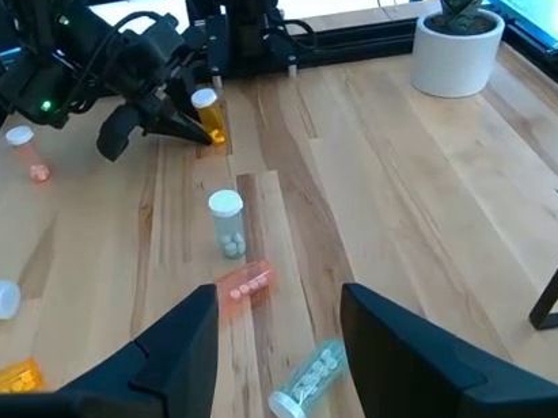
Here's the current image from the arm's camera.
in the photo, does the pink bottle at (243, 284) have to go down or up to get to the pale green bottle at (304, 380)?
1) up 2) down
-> 2)
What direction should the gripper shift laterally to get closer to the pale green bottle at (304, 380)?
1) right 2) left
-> 1)
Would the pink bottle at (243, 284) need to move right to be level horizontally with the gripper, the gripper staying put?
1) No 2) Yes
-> 2)
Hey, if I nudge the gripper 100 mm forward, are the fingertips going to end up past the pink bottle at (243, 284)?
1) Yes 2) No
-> 2)
